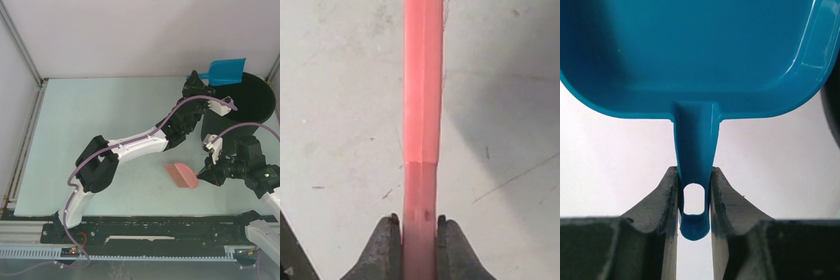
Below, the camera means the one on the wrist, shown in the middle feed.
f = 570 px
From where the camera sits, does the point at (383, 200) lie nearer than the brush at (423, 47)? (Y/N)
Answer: N
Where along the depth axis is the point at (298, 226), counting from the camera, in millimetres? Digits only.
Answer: 315
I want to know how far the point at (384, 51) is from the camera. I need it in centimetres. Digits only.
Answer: 31.7
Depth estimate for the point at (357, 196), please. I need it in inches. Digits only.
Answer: 12.2
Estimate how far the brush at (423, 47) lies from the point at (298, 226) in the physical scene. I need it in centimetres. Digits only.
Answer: 19.5
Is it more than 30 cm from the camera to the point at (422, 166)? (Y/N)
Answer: N
